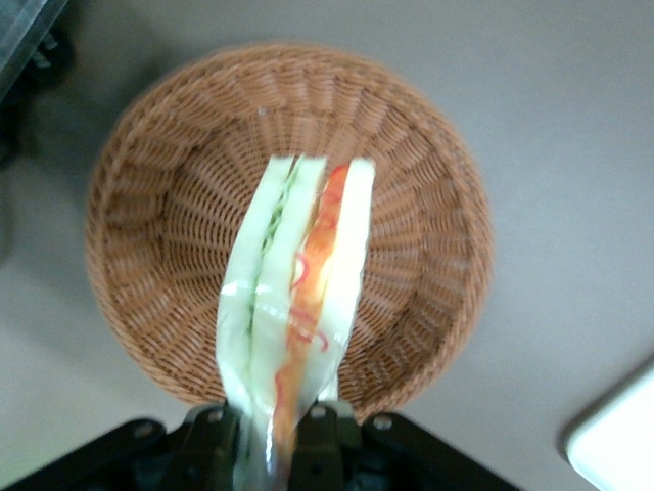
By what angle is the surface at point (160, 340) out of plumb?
30 deg
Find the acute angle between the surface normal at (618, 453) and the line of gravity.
0 deg
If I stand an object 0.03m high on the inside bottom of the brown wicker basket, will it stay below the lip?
Yes
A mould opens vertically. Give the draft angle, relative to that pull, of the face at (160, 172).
27 deg
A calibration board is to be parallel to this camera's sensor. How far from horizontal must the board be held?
17 deg
